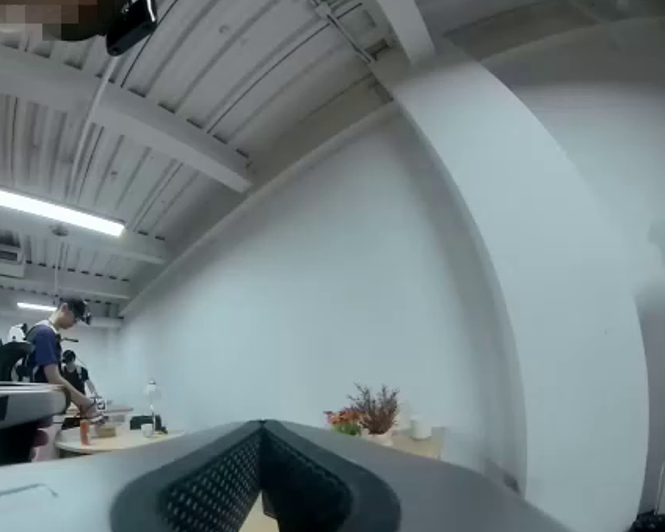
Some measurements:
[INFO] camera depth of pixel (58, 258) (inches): 81.8
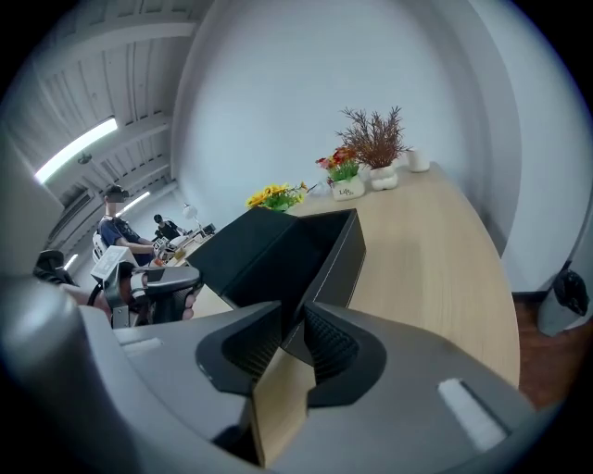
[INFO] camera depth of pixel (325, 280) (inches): 5.3
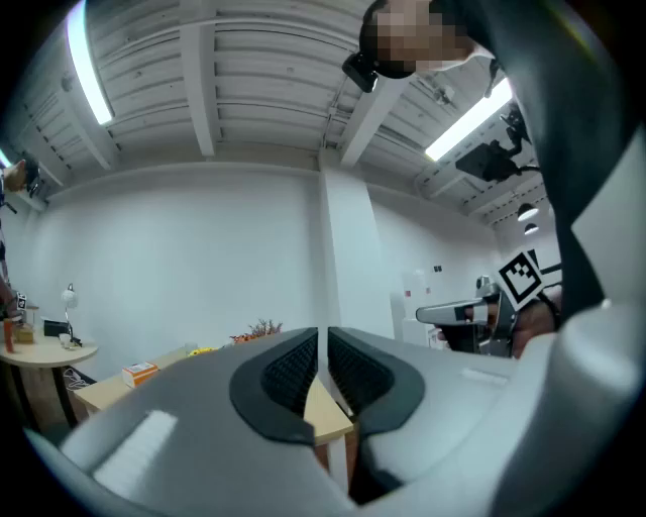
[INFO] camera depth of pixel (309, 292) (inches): 54.1
